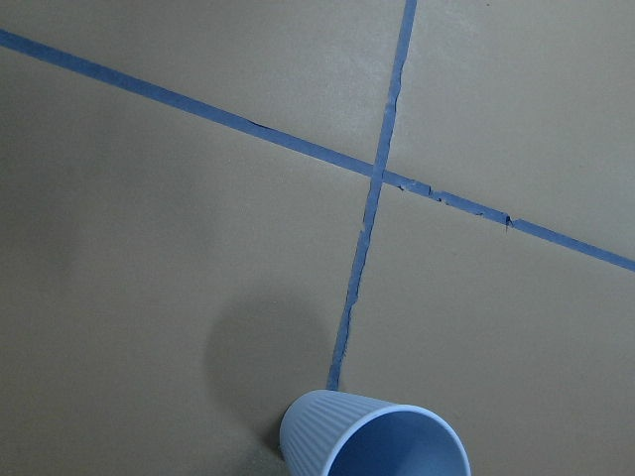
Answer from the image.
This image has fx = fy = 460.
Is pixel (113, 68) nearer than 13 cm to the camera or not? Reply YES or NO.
NO
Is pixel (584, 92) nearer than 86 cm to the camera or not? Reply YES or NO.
YES
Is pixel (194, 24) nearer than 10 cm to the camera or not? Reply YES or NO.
NO
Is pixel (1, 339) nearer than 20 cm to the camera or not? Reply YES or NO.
NO
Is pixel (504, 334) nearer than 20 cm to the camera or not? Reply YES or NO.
NO
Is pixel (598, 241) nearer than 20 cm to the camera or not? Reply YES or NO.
NO
